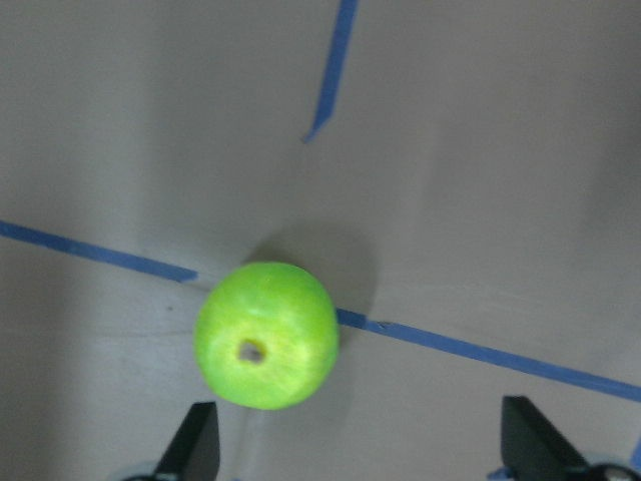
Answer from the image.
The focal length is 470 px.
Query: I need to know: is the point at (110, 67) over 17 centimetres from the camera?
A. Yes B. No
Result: A
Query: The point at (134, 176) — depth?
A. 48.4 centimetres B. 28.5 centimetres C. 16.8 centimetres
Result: B
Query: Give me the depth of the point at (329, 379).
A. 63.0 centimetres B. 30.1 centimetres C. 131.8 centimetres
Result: B
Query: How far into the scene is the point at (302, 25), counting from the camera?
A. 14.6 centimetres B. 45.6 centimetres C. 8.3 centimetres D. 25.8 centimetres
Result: D
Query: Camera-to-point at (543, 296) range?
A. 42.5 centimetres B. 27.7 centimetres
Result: B
